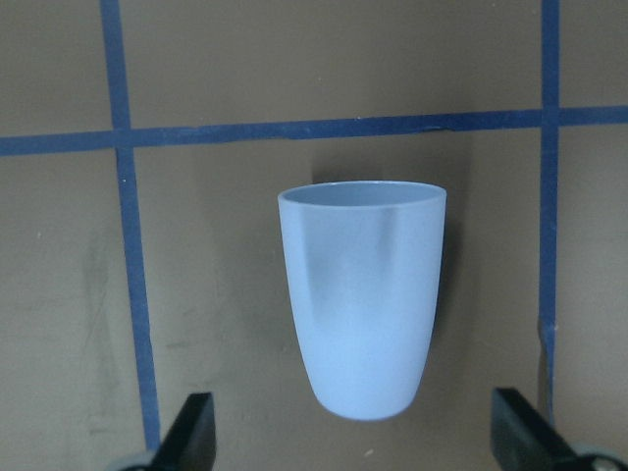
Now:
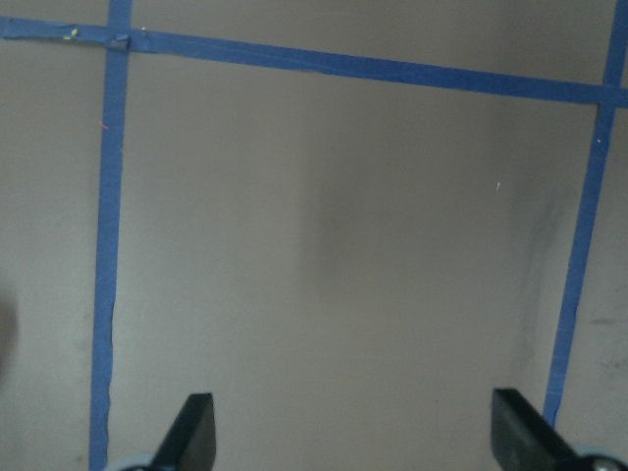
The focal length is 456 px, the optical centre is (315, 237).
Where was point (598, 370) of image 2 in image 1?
[188, 390]
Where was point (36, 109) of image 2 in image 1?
out of view
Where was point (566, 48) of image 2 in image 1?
[68, 102]
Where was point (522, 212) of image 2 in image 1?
[69, 256]
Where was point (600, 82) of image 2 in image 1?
[110, 128]
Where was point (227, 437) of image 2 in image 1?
out of view
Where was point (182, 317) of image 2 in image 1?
out of view
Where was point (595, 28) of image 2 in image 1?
[90, 79]
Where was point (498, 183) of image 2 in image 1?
[39, 233]
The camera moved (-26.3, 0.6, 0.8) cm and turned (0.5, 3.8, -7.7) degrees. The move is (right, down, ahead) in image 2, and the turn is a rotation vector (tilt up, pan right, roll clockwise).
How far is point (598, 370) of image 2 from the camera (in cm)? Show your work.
Same point in image 1: (188, 390)
Lens distortion: small
Without the rotation = (188, 390) rotated by (-0.5, -3.8, 7.7) degrees = (134, 377)
Disparity in x = 134 − 598 = -464 px
Pixels from centre = 134 − 315 = -181 px
Depth = (focal length × move right − pixels from centre × move ahead) / disparity = (456 × (-26.3) − (-181) × 0.8) / (-464) = (-11992.8 − (-144.8)) / (-464) = -11848 / (-464) = 25.5 cm
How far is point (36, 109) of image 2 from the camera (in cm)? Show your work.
Same point in image 1: out of view, so can't triangulate
Depth ≈ 21.1 cm
